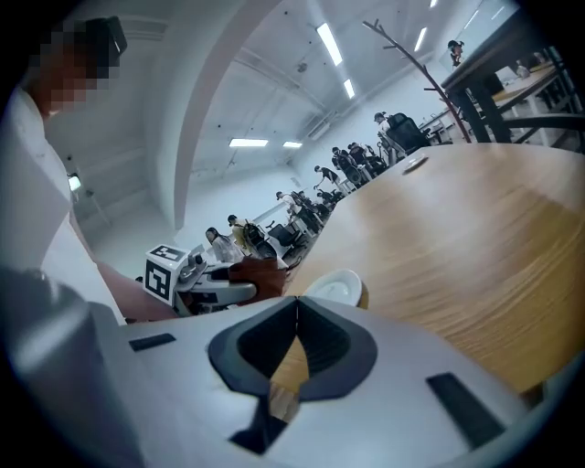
the depth at point x=175, y=273 in meters? Digits only. -> 0.17
how much further back is point x=240, y=212 compared to the plate near x=337, y=288
(Unit: meters) Digits only. -> 3.08
How far is the plate near x=337, y=288 from point x=292, y=221 in meters? Digits only. -> 3.56
